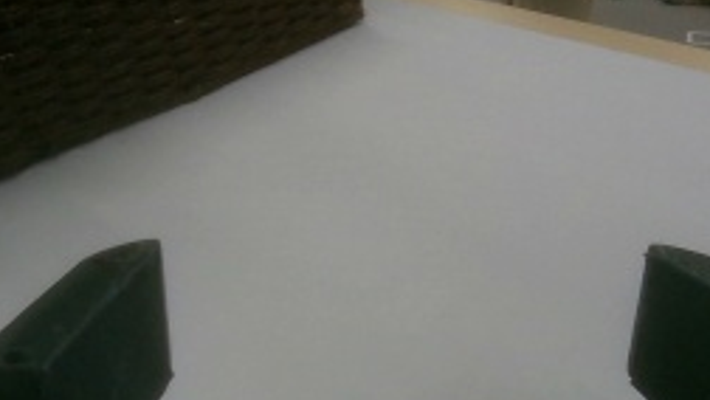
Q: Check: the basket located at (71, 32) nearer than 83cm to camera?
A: Yes
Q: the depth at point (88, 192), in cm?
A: The depth is 34.2cm.
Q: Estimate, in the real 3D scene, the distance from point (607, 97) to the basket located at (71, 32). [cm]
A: Looks like 33.5cm.
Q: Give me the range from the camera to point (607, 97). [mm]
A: It's 409mm away.
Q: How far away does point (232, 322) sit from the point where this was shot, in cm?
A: The depth is 26.0cm.
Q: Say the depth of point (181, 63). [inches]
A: That's 16.3in.
